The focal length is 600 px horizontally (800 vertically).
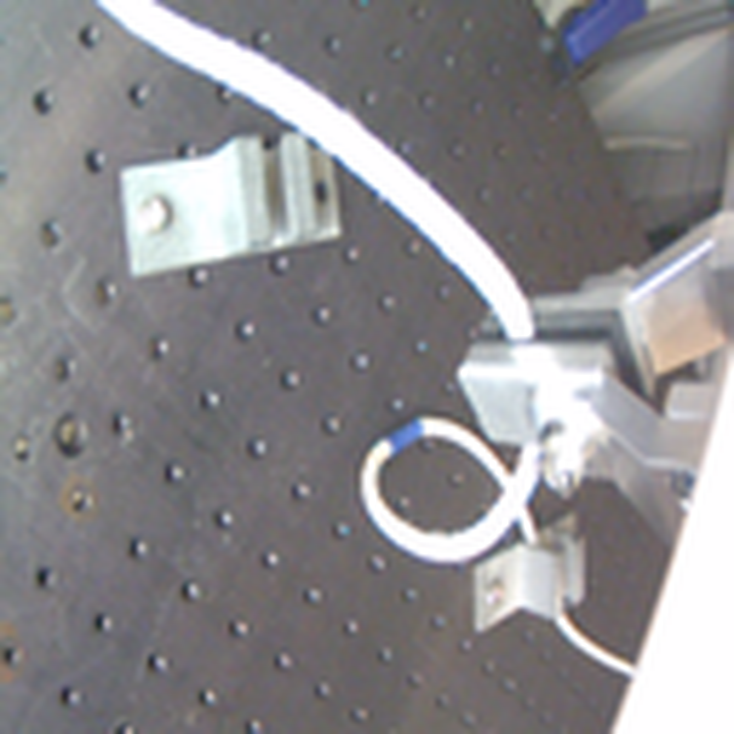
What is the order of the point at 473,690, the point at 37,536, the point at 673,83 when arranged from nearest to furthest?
the point at 37,536 → the point at 473,690 → the point at 673,83

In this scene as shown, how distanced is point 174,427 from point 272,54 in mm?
120

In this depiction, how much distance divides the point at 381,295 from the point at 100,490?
13.7cm

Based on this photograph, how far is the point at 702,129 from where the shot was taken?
1075 millimetres

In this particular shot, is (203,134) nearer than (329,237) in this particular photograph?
Yes

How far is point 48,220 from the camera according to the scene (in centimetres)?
18.7

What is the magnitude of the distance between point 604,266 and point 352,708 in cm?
26.7

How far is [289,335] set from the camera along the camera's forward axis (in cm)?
24.4

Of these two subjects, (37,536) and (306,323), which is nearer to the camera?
(37,536)

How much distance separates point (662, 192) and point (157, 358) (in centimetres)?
89.5

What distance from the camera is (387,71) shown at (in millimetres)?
270

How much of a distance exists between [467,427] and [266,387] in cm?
11.5

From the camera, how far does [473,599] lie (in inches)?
12.35

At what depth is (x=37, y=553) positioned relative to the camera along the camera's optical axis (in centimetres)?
18.6

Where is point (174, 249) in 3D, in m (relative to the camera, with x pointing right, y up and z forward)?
(-0.068, 0.032, 0.212)

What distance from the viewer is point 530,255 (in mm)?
334

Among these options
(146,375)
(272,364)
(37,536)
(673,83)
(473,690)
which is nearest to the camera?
(37,536)

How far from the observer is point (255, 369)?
0.236 meters

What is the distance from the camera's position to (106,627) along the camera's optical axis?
0.202m

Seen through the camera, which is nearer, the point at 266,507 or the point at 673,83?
the point at 266,507

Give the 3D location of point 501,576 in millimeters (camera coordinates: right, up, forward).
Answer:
(79, -89, 324)

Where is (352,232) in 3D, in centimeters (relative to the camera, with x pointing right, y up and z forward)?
(-0.4, 4.4, 26.1)

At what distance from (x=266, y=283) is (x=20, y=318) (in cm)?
9.6
